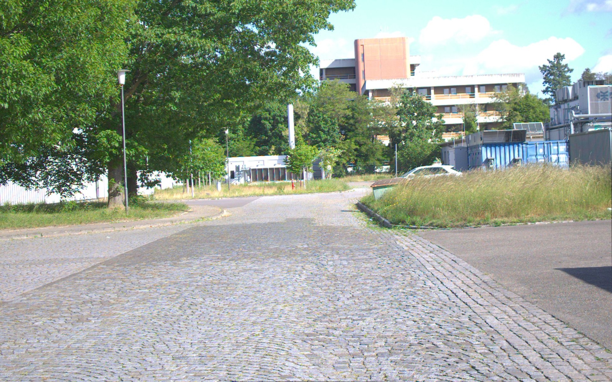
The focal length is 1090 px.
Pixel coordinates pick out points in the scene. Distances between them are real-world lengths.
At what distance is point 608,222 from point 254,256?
32.6 feet

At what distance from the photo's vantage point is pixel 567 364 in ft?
27.8

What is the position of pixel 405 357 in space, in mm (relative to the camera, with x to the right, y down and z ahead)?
(838, 1400, 9033)

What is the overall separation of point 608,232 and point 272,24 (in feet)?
77.4

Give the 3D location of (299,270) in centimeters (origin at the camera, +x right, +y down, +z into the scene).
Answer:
(-7, 128, 1682)

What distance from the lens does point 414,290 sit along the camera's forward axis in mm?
14004

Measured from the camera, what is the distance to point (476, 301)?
41.4 feet

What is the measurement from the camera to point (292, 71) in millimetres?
44037

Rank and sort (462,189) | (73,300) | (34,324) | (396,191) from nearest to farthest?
(34,324) → (73,300) → (462,189) → (396,191)

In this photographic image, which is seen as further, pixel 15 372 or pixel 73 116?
pixel 73 116

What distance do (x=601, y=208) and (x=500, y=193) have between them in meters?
2.55

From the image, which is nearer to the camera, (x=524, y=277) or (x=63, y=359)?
(x=63, y=359)

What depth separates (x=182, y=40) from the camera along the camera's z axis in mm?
41192

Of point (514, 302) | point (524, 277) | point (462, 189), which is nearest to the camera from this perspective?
point (514, 302)

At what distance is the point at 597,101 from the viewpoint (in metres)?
60.3

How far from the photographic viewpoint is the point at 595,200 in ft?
90.7

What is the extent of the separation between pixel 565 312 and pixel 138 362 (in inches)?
183

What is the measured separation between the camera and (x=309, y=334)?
34.3 feet

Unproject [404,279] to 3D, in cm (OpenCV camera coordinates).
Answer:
(140, 128, 1522)

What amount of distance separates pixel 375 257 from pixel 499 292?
18.7 feet

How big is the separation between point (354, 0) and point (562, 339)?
32.3m

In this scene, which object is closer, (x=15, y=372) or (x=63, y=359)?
(x=15, y=372)

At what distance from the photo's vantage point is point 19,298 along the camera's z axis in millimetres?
14151
